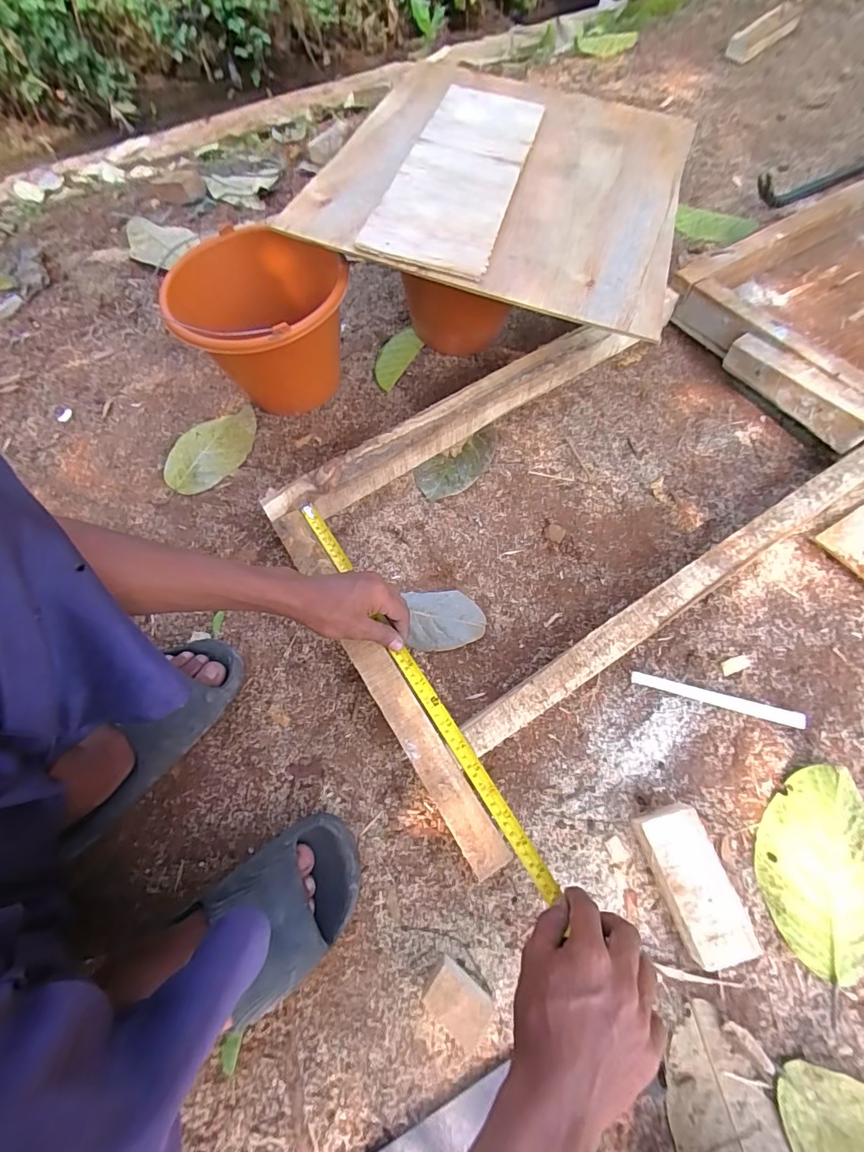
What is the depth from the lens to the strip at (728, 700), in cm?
51.1
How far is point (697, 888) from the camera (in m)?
0.41
